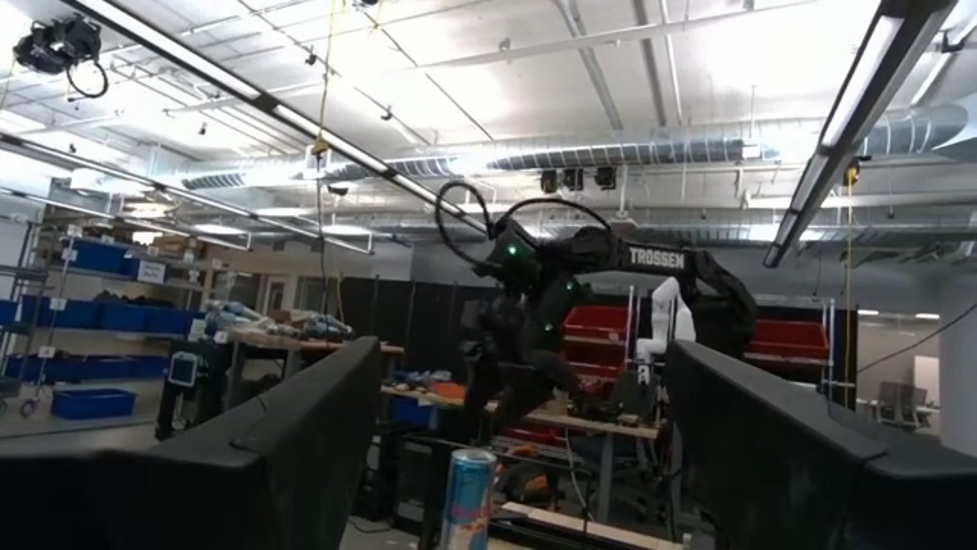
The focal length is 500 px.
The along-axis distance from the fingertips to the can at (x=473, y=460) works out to 32 cm.
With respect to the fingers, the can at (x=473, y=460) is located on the left.
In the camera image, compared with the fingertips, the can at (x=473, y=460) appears lower.
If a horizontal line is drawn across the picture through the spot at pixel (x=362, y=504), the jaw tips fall above it.
